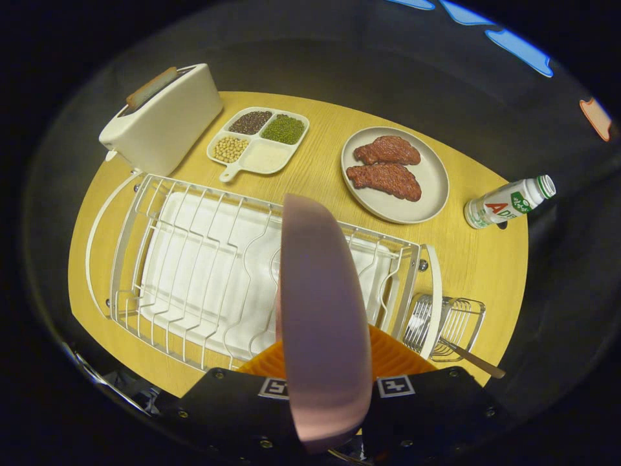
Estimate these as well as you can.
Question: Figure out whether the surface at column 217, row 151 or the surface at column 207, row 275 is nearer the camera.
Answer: the surface at column 207, row 275

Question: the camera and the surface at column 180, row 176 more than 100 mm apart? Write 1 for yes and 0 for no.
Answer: 1

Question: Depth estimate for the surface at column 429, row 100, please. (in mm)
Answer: 315 mm

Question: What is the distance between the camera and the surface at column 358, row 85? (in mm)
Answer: 344 mm

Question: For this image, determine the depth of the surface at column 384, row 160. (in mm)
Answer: 338 mm

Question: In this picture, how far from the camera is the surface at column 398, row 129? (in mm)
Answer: 345 mm

